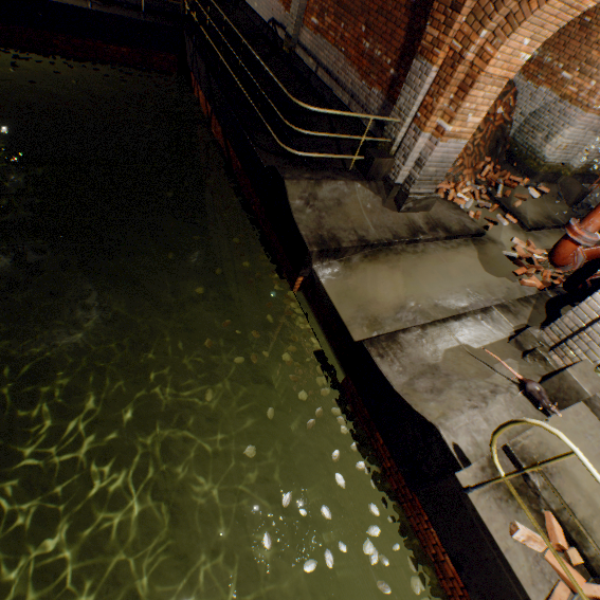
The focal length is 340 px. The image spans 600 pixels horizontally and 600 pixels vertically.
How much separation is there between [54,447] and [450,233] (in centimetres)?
919

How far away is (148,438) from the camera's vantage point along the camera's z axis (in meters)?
7.63

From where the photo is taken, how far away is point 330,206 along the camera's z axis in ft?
19.1

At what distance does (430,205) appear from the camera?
668 centimetres

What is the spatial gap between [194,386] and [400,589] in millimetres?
5672

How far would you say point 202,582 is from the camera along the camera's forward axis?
6366 mm

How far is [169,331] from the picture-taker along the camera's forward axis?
914 cm

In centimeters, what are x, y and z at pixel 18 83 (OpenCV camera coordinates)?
(-769, -594, 916)

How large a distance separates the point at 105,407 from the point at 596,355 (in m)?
9.03

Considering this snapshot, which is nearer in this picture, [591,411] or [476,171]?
[591,411]

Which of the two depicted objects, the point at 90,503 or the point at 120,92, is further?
the point at 120,92

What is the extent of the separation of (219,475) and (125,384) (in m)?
3.09

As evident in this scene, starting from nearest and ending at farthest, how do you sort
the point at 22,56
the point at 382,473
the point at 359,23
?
the point at 382,473 < the point at 359,23 < the point at 22,56

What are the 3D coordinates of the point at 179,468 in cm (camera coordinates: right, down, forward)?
(-253, 352, 734)

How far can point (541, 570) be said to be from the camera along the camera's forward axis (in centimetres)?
315

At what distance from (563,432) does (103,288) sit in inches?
414

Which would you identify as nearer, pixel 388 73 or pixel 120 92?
pixel 388 73

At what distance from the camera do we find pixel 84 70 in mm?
9465

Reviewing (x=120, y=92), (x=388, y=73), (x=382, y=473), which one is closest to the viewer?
(x=382, y=473)

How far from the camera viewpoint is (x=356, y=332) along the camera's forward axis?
4.92 metres

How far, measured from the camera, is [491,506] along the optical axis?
11.1 ft

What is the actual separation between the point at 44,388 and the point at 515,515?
885 cm

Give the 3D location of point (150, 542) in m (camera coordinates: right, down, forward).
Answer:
(-2.79, 4.52, 6.61)
